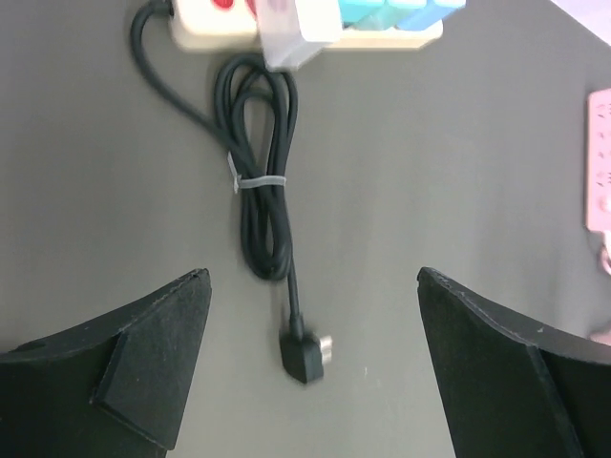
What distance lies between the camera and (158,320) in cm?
10.2

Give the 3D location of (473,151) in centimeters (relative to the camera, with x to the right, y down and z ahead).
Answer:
(18.3, -8.8, 41.8)

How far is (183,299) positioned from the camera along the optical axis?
12.0cm

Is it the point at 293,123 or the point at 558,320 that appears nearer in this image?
the point at 293,123

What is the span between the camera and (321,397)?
321 millimetres

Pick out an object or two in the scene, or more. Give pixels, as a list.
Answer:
- pink strip (600, 162)

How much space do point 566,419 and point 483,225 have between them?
0.400 meters

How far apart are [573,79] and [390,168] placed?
1.225 ft

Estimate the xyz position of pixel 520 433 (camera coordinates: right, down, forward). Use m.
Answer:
(0.043, 0.042, 0.075)

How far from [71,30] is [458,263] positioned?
0.393 meters

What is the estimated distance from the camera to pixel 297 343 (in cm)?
28.2

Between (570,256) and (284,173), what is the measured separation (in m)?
0.452

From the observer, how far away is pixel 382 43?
338mm

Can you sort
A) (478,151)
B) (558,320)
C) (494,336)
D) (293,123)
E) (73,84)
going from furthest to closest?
(558,320) → (478,151) → (293,123) → (73,84) → (494,336)

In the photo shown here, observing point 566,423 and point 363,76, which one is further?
point 363,76

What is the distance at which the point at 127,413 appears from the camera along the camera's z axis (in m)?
0.085

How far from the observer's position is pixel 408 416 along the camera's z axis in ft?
1.216

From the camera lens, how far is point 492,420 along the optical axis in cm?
8.7
